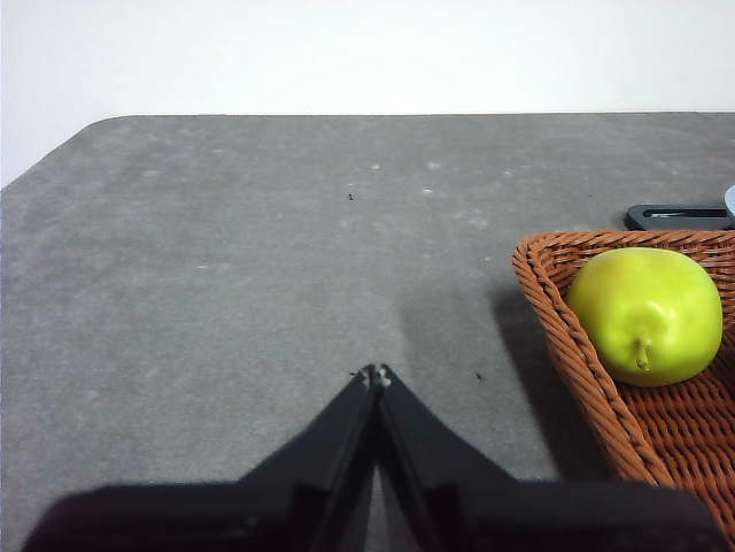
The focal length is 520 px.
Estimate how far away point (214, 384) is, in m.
0.294
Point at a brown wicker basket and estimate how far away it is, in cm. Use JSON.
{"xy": [575, 334], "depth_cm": 24.4}
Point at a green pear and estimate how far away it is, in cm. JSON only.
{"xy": [648, 315], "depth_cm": 23.7}
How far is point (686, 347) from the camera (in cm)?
23.6
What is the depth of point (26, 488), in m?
0.238
